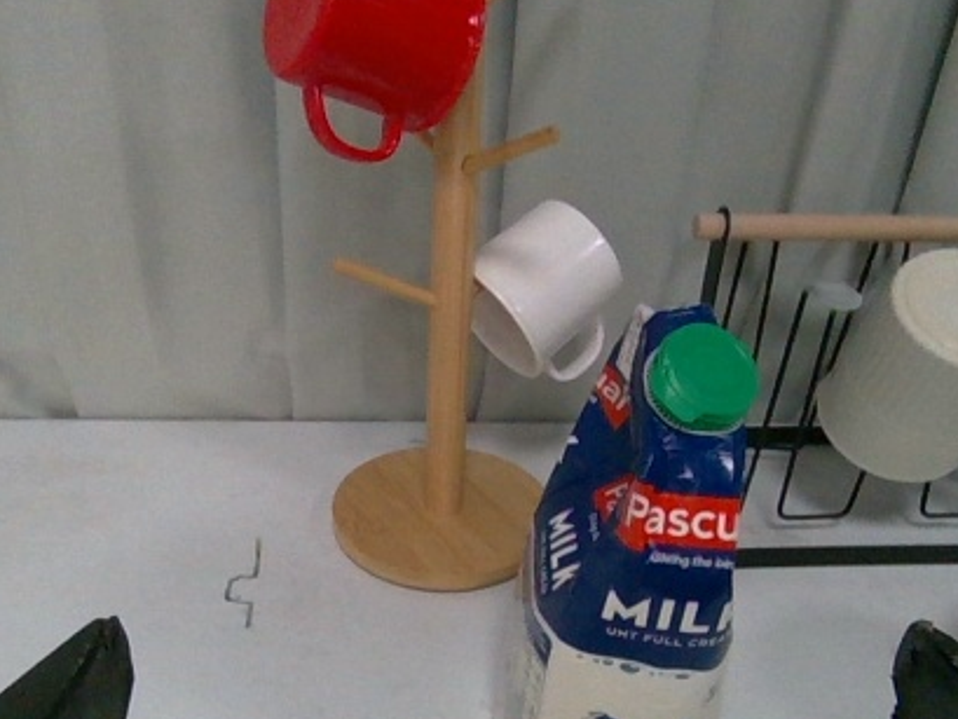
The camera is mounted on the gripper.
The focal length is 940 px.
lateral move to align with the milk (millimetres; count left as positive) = -58
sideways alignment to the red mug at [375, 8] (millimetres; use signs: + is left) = +21
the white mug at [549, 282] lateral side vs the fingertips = right
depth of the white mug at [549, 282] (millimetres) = 464
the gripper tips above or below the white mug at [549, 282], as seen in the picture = below
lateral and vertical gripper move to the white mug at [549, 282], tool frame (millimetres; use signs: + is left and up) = -61, -99
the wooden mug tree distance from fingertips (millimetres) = 385
